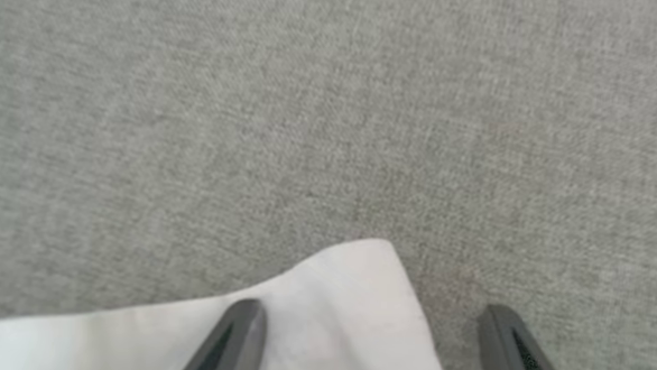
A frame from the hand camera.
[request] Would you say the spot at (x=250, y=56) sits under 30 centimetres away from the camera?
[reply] yes
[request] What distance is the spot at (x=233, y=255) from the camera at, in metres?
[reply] It's roughly 0.115 metres from the lens.
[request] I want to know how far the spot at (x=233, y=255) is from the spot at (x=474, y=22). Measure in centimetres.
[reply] Looks like 8.0 centimetres.
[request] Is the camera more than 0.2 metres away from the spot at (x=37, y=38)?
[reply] no
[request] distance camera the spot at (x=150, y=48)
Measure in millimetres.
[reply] Maybe 139 millimetres.
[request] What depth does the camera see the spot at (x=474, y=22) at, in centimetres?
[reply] The depth is 13.5 centimetres.
